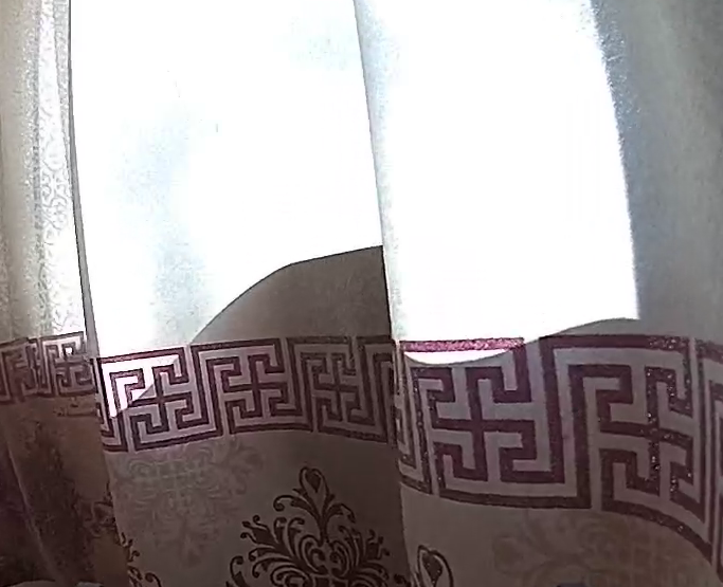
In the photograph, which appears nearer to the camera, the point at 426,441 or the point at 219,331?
the point at 426,441

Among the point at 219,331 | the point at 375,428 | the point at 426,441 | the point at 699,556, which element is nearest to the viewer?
the point at 699,556

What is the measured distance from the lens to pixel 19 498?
1.783 ft

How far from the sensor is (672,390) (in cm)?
14.7

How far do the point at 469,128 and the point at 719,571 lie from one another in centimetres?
13.5

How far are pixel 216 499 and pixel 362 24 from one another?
24.1cm

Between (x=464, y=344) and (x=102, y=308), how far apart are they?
19.9 cm

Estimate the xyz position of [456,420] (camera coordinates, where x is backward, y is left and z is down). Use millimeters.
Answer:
(-187, -28, 37)

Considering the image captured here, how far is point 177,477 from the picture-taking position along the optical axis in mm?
310

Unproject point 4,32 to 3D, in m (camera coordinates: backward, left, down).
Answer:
(-0.462, 0.291, -0.237)

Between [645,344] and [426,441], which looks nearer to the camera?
[645,344]

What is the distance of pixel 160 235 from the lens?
0.320 m

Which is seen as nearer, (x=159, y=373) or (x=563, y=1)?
(x=563, y=1)

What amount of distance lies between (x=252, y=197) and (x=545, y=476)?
8.69 inches

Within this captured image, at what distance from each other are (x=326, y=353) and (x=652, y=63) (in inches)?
8.54

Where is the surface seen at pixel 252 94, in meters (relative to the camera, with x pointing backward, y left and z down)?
(-0.333, 0.056, -0.108)

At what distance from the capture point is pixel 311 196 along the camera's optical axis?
0.325 meters

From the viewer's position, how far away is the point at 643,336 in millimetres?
157

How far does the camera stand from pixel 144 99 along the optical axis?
31.9cm

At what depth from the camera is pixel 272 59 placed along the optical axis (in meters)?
0.330

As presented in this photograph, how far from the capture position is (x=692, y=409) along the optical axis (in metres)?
0.138

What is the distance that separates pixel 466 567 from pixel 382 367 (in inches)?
4.52

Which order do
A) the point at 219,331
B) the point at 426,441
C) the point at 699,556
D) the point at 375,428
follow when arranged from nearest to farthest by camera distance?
the point at 699,556, the point at 426,441, the point at 375,428, the point at 219,331
